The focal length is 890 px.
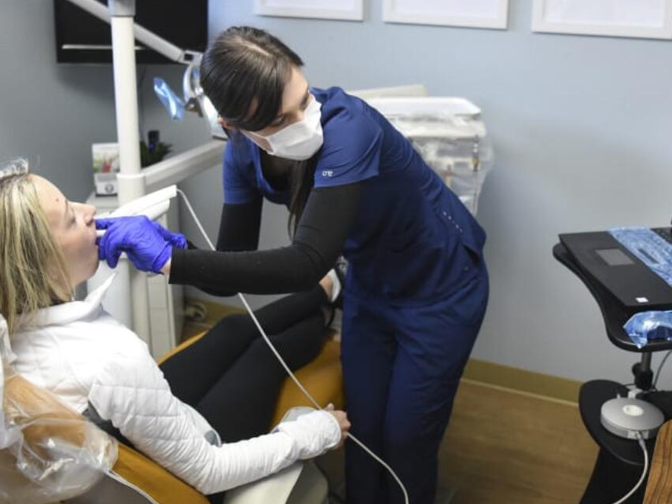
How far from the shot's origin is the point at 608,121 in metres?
2.42

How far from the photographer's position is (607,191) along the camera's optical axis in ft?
8.16

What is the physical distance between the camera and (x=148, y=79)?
3056 millimetres

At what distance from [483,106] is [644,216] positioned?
1.81 ft

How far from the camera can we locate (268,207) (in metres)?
3.02

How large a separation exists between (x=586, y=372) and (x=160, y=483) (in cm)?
172

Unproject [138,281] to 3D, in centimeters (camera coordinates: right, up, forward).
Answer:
(-44, -7, 202)

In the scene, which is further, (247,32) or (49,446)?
(247,32)

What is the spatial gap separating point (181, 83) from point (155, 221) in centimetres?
145

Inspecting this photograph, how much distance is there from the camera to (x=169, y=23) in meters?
2.73

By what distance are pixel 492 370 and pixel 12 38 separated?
177 cm

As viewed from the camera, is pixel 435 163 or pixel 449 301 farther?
pixel 435 163

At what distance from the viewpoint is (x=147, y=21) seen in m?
2.71

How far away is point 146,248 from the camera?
142cm

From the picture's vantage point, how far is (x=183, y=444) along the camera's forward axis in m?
1.35

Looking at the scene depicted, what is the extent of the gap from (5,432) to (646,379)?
1.26 m

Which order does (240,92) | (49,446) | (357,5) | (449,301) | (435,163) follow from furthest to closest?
1. (357,5)
2. (435,163)
3. (449,301)
4. (240,92)
5. (49,446)

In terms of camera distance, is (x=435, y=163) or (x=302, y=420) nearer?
(x=302, y=420)

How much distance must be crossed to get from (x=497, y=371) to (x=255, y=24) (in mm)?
1335

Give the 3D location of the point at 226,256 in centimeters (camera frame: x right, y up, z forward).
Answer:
(-18, -1, 145)

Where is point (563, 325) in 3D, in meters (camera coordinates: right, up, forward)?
(0.69, -0.22, 2.67)

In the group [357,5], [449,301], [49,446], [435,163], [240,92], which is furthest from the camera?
[357,5]

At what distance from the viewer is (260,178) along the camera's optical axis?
172 cm
